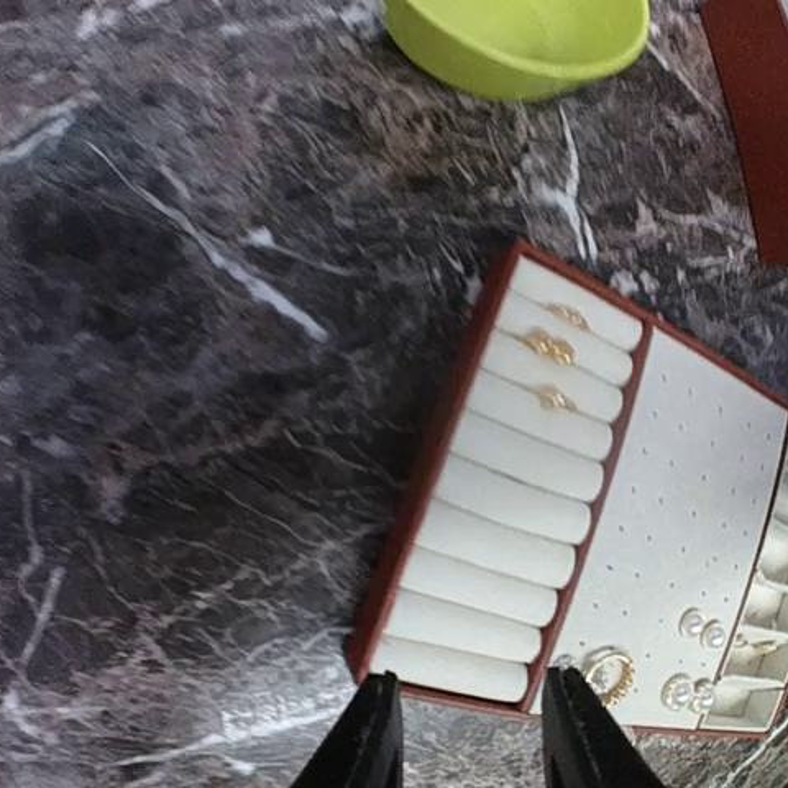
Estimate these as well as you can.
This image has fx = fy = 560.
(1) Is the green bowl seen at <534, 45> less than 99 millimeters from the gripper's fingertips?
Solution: no
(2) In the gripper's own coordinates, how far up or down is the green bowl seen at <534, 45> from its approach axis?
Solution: up 140 millimeters
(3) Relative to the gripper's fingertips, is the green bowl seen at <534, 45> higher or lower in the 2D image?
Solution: higher
